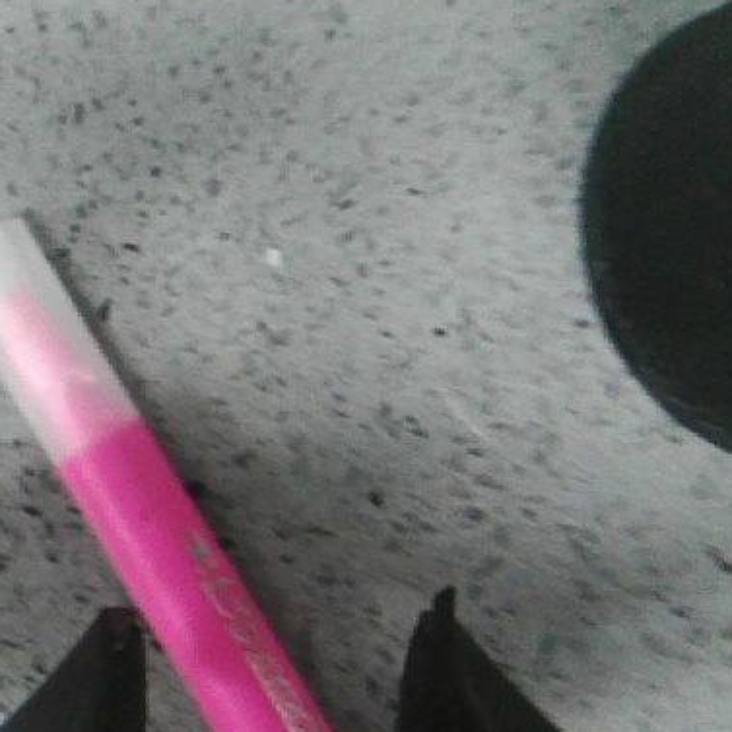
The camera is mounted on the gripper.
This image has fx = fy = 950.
What distance is the pen near (181, 602) from the robot's fingertips? -> 1 in.
